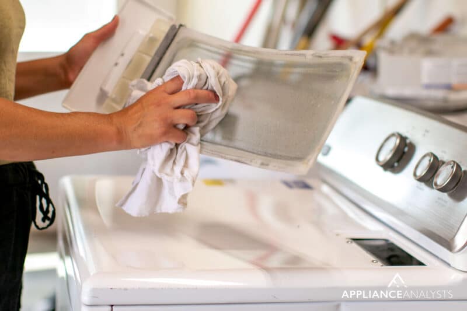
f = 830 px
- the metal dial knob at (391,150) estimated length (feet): 0.2
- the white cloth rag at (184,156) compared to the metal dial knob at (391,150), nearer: white cloth rag
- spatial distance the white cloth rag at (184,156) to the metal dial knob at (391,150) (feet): 1.3
